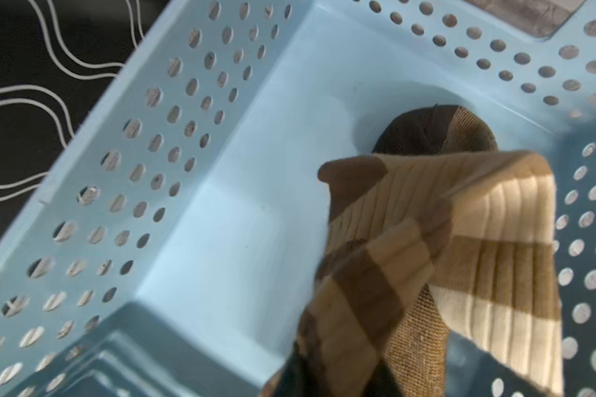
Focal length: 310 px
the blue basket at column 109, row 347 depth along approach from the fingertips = 60 millimeters
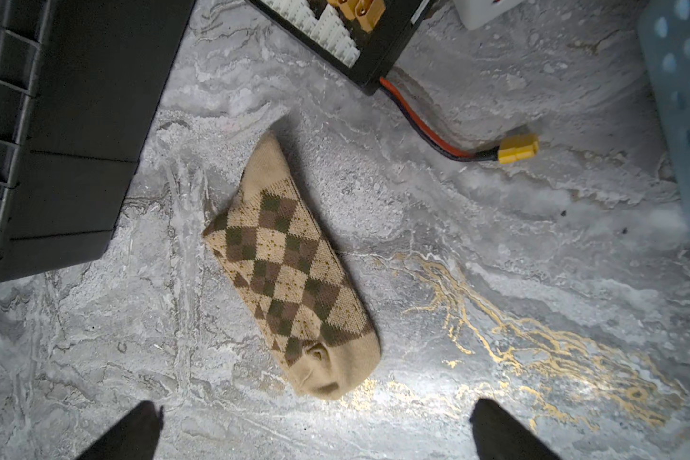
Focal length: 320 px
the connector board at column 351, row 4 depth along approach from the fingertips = 159 millimeters
